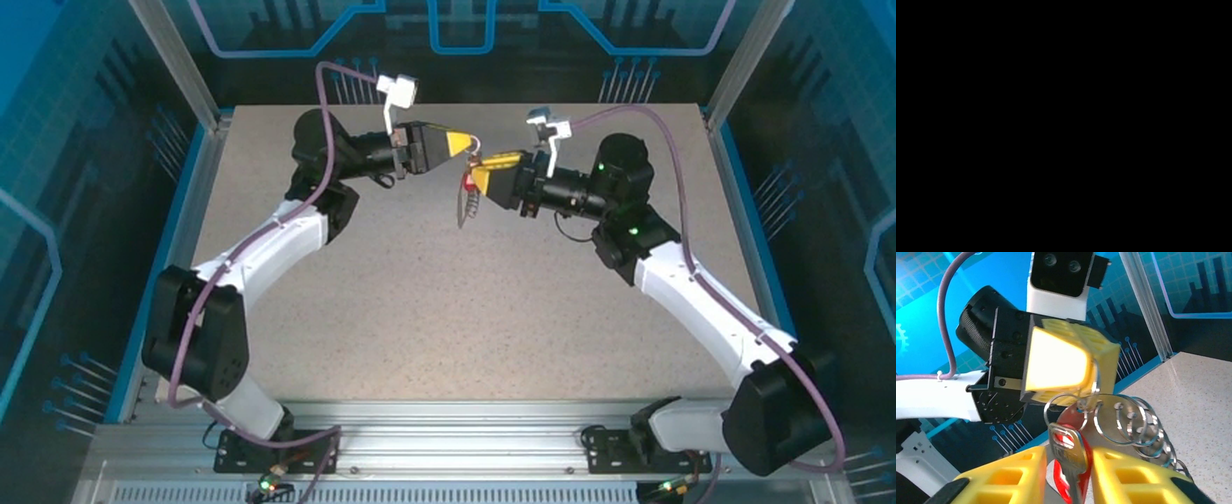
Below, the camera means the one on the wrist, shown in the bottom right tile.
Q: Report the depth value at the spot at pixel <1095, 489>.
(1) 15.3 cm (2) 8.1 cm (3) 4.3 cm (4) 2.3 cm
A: 2
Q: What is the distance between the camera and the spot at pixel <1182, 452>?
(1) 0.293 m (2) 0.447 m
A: 2
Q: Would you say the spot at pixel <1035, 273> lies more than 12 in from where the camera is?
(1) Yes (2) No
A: 2
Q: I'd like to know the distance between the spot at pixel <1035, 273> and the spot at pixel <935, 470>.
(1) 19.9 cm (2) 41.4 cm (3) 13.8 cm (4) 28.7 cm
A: 2
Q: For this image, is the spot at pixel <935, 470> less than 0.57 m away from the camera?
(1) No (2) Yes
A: 2
